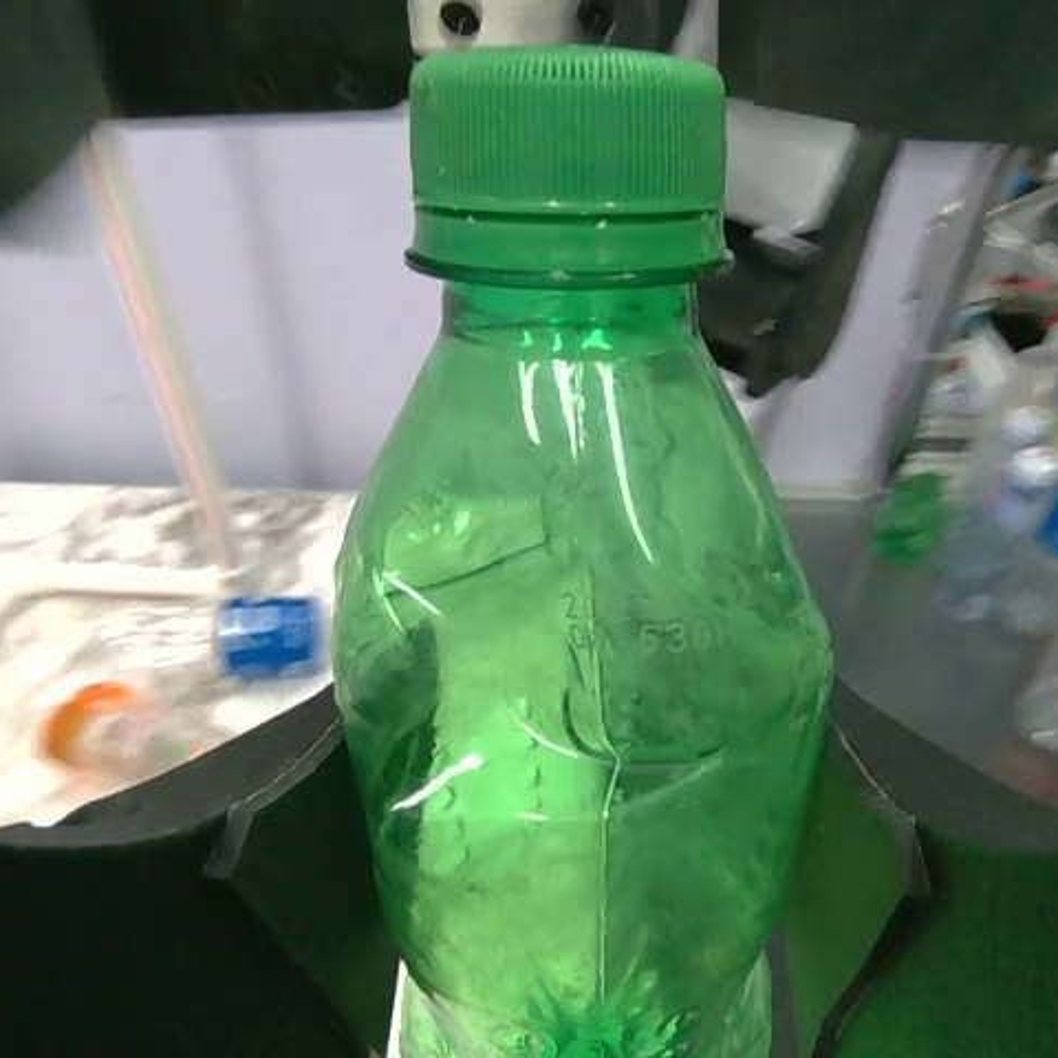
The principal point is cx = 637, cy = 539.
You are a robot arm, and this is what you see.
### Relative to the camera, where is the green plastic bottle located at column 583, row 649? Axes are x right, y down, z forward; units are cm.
(-0.5, 1.0, 8.1)

